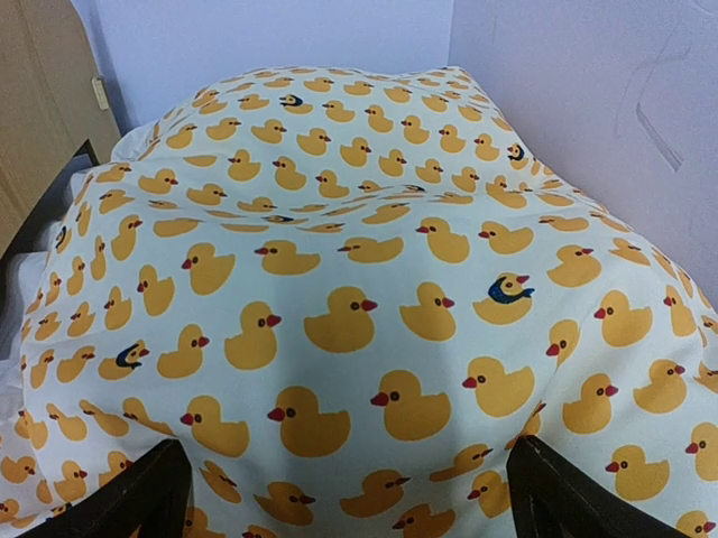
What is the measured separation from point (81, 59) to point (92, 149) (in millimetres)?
100

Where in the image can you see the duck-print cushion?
(359, 258)

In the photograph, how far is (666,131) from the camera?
14.8 centimetres

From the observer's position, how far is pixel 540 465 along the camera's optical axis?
7.6cm

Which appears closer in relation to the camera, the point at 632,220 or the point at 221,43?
the point at 632,220

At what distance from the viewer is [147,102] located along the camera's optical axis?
1.247 feet

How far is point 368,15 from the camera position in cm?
35.5

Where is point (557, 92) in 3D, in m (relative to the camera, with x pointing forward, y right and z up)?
(0.240, 0.155, 0.133)

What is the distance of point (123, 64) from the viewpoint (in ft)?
1.118

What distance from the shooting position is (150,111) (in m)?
0.389

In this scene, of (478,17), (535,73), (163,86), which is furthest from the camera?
(163,86)

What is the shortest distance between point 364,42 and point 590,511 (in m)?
0.442

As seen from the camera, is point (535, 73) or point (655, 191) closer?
point (655, 191)

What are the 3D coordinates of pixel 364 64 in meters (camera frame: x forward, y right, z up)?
(0.398, 0.015, 0.235)

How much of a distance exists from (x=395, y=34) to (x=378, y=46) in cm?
2.4

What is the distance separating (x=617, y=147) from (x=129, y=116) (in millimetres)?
486

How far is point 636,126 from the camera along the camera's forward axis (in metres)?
0.170

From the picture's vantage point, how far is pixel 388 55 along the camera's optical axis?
1.290 ft
